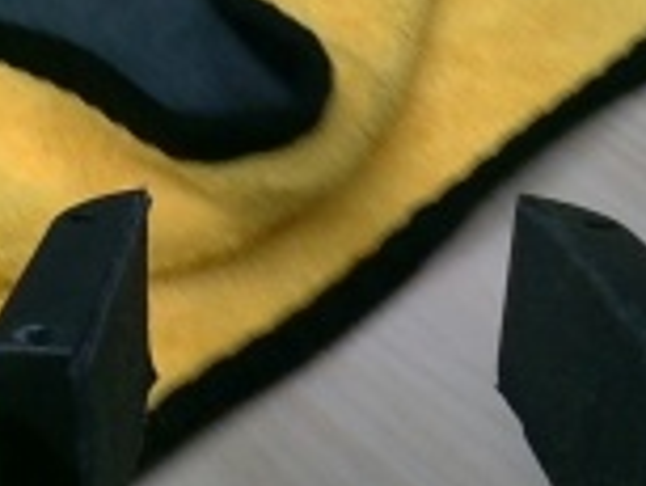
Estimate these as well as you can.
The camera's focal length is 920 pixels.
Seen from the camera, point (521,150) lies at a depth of 21 centimetres.
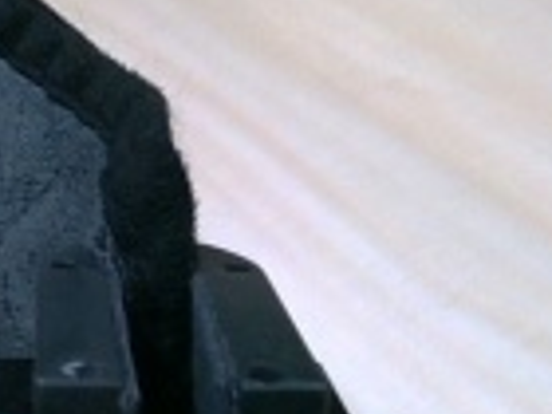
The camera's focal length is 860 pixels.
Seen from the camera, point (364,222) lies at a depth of 25 centimetres.
